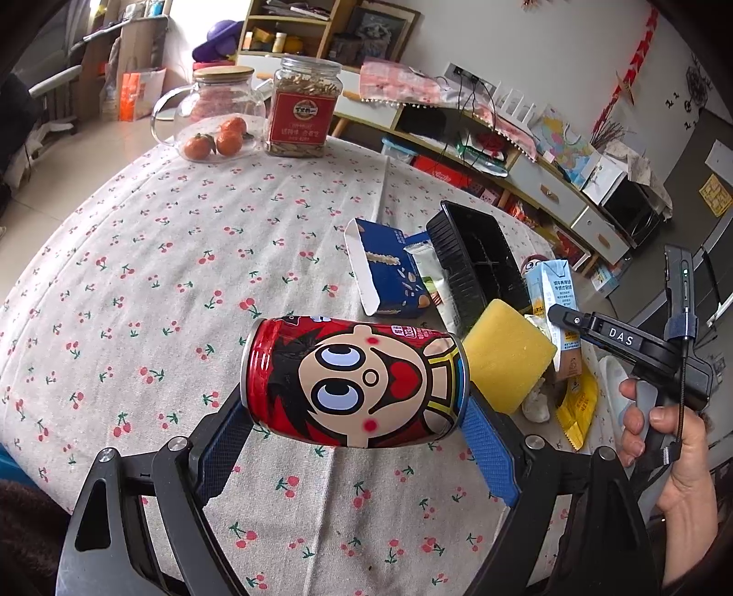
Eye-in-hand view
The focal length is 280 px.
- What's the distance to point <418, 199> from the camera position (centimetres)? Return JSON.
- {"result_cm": 37.4}
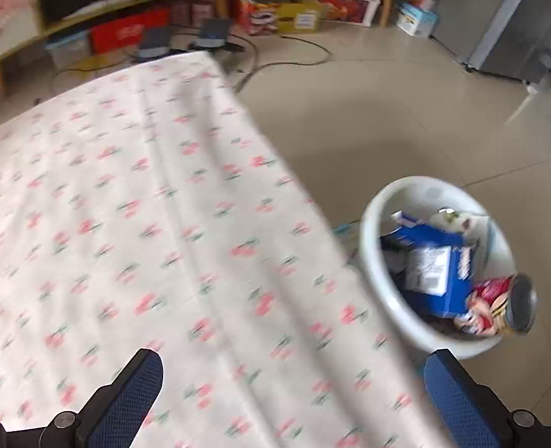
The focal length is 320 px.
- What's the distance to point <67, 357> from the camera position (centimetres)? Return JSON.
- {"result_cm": 16.5}
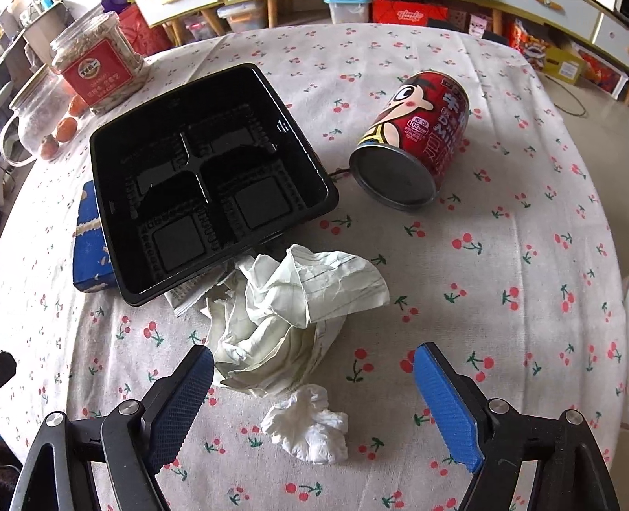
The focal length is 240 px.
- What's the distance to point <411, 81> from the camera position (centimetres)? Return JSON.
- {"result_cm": 13.4}
